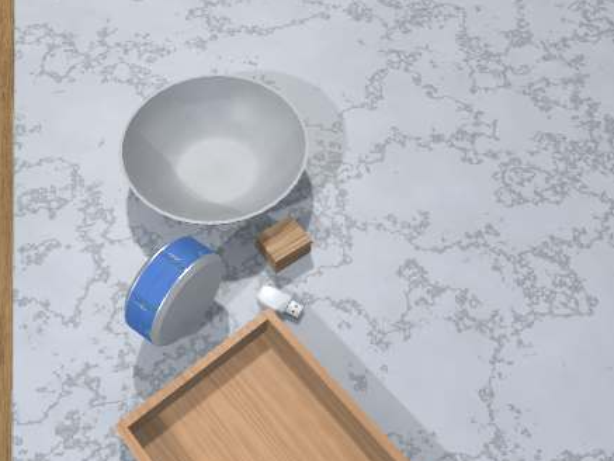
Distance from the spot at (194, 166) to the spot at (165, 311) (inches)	8 inches
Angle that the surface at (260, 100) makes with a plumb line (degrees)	33 degrees
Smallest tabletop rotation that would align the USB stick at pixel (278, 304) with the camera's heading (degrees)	66 degrees
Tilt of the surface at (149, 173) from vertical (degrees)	46 degrees
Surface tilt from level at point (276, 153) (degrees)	39 degrees
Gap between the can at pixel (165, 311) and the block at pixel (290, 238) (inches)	2 inches
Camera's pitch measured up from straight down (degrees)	31 degrees
